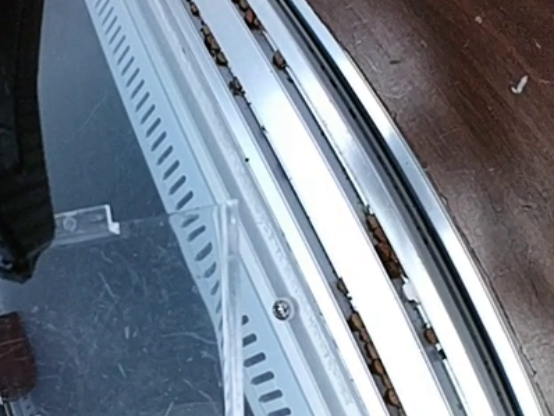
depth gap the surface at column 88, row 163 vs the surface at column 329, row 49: 12.6 centimeters.
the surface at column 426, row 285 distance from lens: 19.0 centimeters.
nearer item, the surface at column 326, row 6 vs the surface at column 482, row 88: The surface at column 482, row 88.
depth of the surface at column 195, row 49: 26.5 centimeters.
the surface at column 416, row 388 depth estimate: 19.1 centimeters.
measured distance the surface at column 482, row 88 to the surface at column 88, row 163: 28.2 centimeters.
